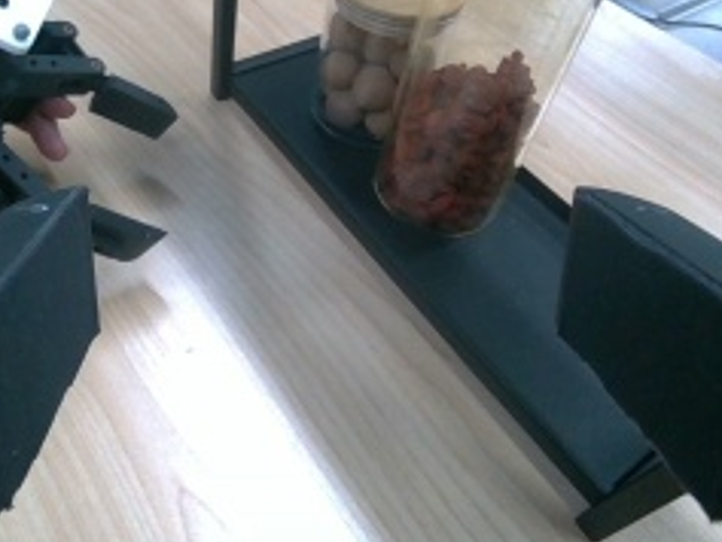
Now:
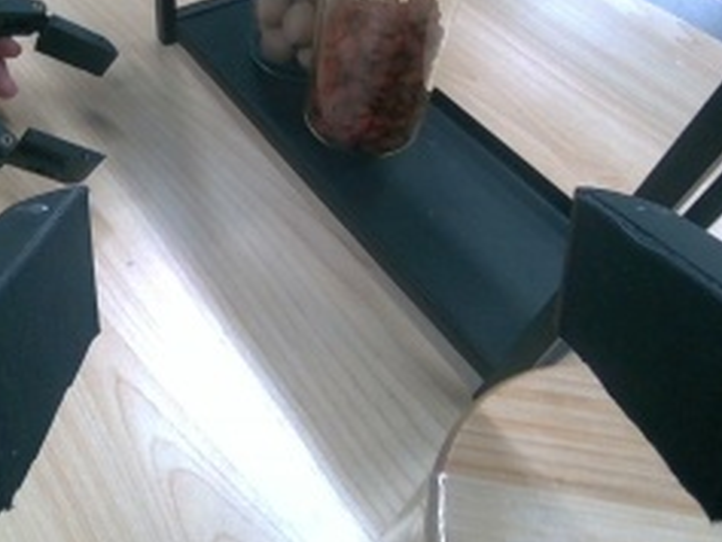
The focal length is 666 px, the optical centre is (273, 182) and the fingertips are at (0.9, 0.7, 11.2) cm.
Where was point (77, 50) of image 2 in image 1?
[134, 111]
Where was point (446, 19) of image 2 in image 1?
[543, 97]
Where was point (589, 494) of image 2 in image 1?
out of view
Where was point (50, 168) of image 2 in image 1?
[108, 247]
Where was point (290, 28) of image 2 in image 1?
[360, 92]
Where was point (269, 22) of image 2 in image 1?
[337, 85]
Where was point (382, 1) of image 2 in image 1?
[470, 72]
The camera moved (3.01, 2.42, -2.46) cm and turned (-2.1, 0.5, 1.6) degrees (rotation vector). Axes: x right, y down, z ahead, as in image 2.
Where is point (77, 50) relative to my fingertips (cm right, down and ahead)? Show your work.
Same point in image 1: (134, 111)
Lens distortion: small
Without the rotation = (134, 111) rotated by (2.1, -0.5, -1.6) degrees = (125, 90)
Disparity in x = 125 - 77 = 48 px
Pixels from centre = 125 - 273 = -148 px
Depth = (focal length * move right - pixels from centre * move ahead) / disparity = (666 * 3.01 - (-148) * (-2.46)) / 48 = (2004.66 - 364.08) / 48 = 1640.58 / 48 = 34.2 cm
Right of the camera = (x - centre x) * depth / focal length = (77 - 273) * 34.2 / 666 = -10.1 cm
Down from the camera = (y - centre y) * depth / focal length = (50 - 182) * 34.2 / 666 = -6.8 cm
Offset = (right, down, depth) - fingertips = (-10.1, -6.8, 34.2) - (0.9, 0.7, 11.2) = (-11.0, -7.5, 23.0) cm
If I closed now, would that point be between the fingertips? no
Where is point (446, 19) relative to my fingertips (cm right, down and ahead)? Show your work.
Same point in image 1: (543, 97)
Lens distortion: small
Without the rotation = (543, 97) rotated by (2.1, -0.5, -1.6) degrees = (535, 65)
Disparity in x = 535 - 446 = 89 px
Pixels from centre = 535 - 273 = 262 px
Depth = (focal length * move right - pixels from centre * move ahead) / disparity = (666 * 3.01 - 262 * (-2.46)) / 89 = (2004.66 - (-644.52)) / 89 = 2649.18 / 89 = 29.8 cm
Right of the camera = (x - centre x) * depth / focal length = (446 - 273) * 29.8 / 666 = 7.7 cm
Down from the camera = (y - centre y) * depth / focal length = (19 - 182) * 29.8 / 666 = -7.3 cm
Offset = (right, down, depth) - fingertips = (7.7, -7.3, 29.8) - (0.9, 0.7, 11.2) = (6.8, -8.0, 18.6) cm
If I closed now, would that point be between the fingertips? no
